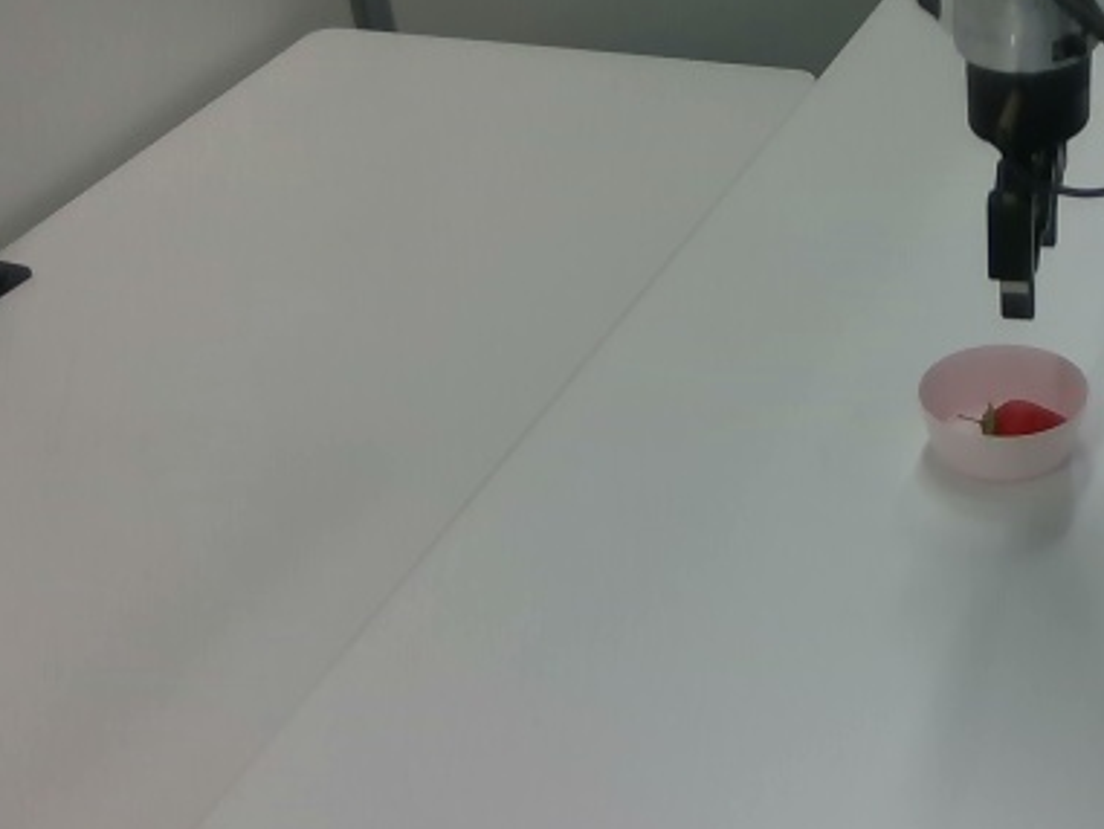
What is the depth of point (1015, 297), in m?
1.108
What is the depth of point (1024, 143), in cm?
105.3
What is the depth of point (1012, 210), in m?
1.049
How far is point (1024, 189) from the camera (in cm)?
106.9
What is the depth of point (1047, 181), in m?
1.084
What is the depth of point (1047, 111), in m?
1.040
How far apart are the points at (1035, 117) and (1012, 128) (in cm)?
1.6
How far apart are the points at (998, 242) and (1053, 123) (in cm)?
7.7
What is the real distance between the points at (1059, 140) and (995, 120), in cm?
4.0
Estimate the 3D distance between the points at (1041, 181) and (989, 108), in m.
0.064
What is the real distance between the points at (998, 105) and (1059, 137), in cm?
4.2
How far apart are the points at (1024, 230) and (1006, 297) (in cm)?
6.5
